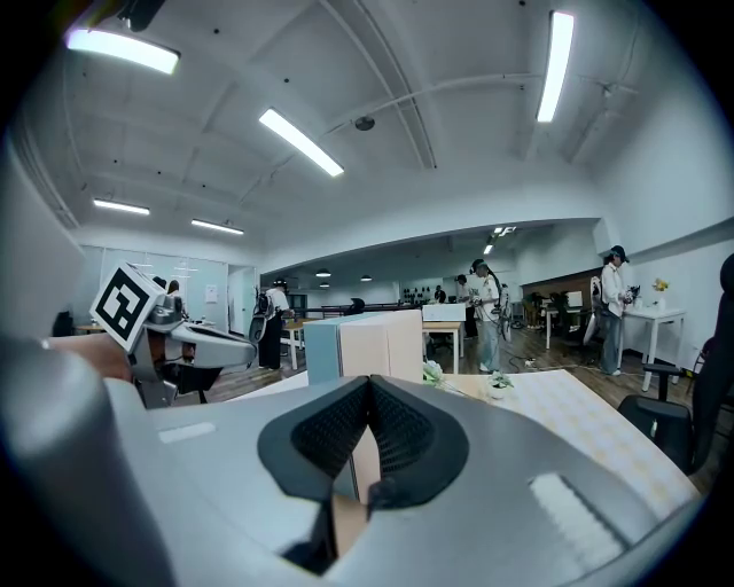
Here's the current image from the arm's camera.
**Distance of the point at <255, 172> from the lens? Report lengths in meters. Number only.**
2.620

**Distance from camera: which is greater, the blue box at <319, 349> or the beige box at <377, 341>?**
blue box

**What's the distance from my viewpoint to the point at <449, 389>? Report lengths in meters. Number only.**
0.555

**From where the camera sits, does the point at <360, 331> lie nearer than the point at <262, 229>? Reply YES or NO.**
YES.

**Tell me the distance between the camera and the point at <240, 167>. Report lengths in meters. Number only.**
2.395

**Find out if the point at <336, 372> is farther than 0.087 metres from the camera
Reply YES or NO.**
YES.

**In this picture, how far from the camera is the point at <299, 197>? Report lengths in meters. Number only.**
3.619

**I need the actual distance from the blue box at <319, 349> to the beige box at <377, 341>, not the on-screen one. Report lengths in meters. Number only.**
0.083

